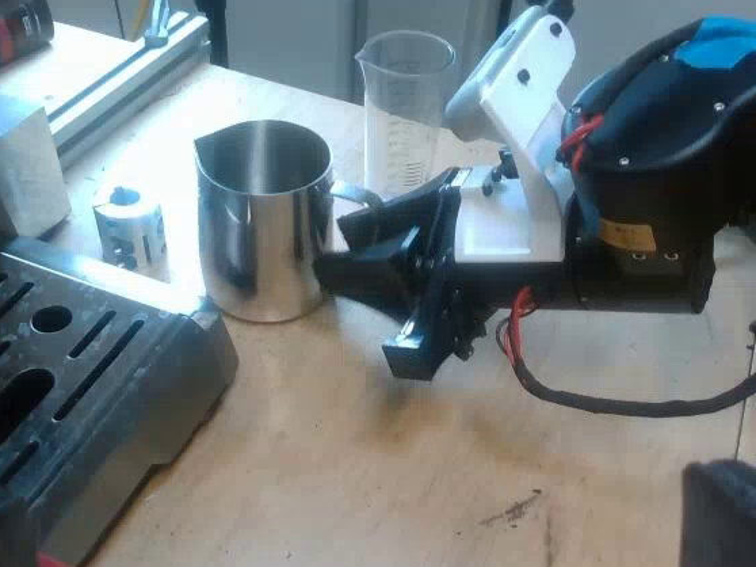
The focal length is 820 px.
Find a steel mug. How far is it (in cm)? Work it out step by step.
Pixel: (270, 233)
Edge pixels: (285, 122), (293, 317)
Size in pixels = √((293 - 285)² + (317 - 122)²) = 195 px
True size ≈ 11.0 cm
Distance = focal length · true size / size in pixels = 820 · 11.0 / 195 = 46.3 cm
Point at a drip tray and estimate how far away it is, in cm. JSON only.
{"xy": [46, 387], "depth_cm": 37.3}
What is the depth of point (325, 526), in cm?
38.5
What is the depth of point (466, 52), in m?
1.379
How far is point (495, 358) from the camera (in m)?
0.466
